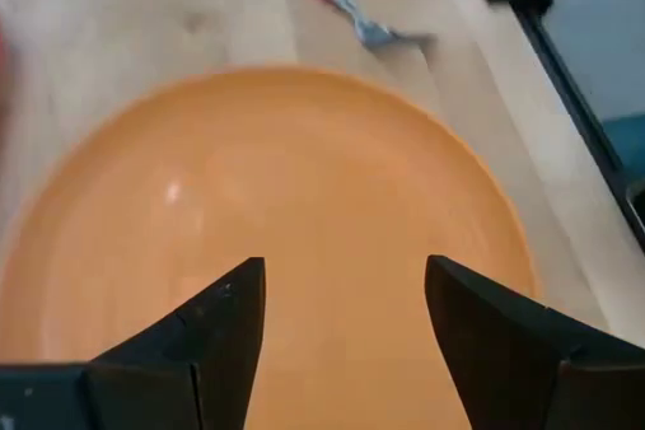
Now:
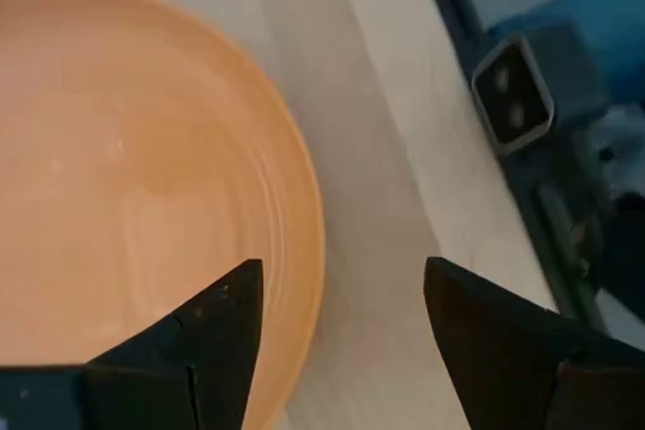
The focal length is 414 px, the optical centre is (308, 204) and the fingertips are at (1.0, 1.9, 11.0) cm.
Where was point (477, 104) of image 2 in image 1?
[631, 216]
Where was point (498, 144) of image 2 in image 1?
out of view
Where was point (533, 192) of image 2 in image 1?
out of view
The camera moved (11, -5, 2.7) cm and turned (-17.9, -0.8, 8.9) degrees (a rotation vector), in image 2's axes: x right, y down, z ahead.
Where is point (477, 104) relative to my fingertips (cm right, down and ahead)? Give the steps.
In image 1: (631, 216)
Lens distortion: small
Corrected for the turn = (631, 216) rotated by (17.9, 0.8, -8.9) degrees = (648, 27)
Parallax in x = 648 - 477 = 171 px
Pixels from centre = 648 - 308 = 340 px
Depth = (focal length × move right - pixels from centre × move ahead) / parallax = (414 × 11 - 340 × 2.7) / 171 = (4554 - 918) / 171 = 3636 / 171 = 21.3 cm
Right of the camera = (x - centre x) × depth / focal length = (477 - 308) × 21.3 / 414 = 8.7 cm
Down from the camera = (y - centre y) × depth / focal length = (104 - 204) × 21.3 / 414 = -5.1 cm
Offset = (right, down, depth) - fingertips = (8.7, -5.1, 21.3) - (1.0, 1.9, 11.0) = (7.7, -7.0, 10.3) cm
Between the fingers? no
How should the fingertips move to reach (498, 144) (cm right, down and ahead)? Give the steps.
In image 1: out of view, so can't triangulate
Estimated depth ≈ 20.3 cm
Right of the camera = (x - centre x) × depth / focal length = (498 - 308) × 20.3 / 414 = 9.3 cm
Down from the camera = (y - centre y) × depth / focal length = (144 - 204) × 20.3 / 414 = -2.9 cm
Offset = (right, down, depth) - fingertips = (9.3, -2.9, 20.3) - (1.0, 1.9, 11.0) = (8.3, -4.8, 9.3) cm
Between the fingers? no
